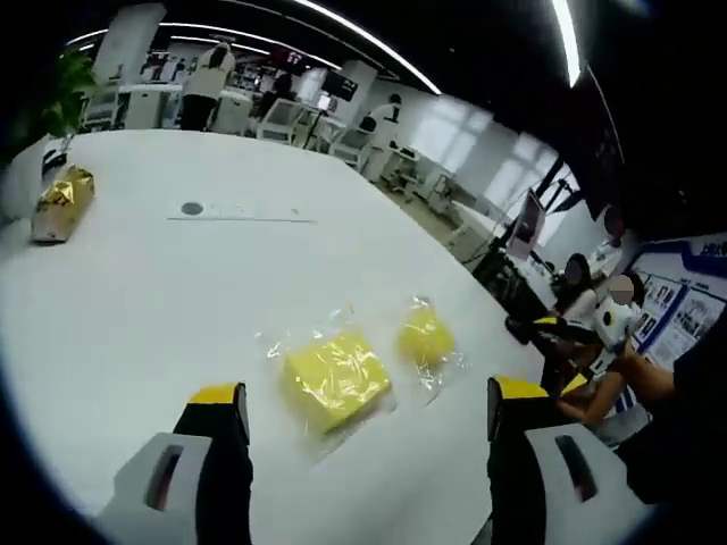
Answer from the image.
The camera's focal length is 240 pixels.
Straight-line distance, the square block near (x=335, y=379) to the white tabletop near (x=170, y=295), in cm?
Approximately 19.9 centimetres.

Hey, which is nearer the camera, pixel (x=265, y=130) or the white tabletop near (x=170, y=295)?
That's the white tabletop near (x=170, y=295).

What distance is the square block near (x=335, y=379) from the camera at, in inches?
7.5 inches.

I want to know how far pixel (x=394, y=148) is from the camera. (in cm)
Around 415.0 centimetres.

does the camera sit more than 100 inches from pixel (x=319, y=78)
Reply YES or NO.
YES

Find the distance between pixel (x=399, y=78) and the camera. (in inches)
Roughly 183.4 inches.

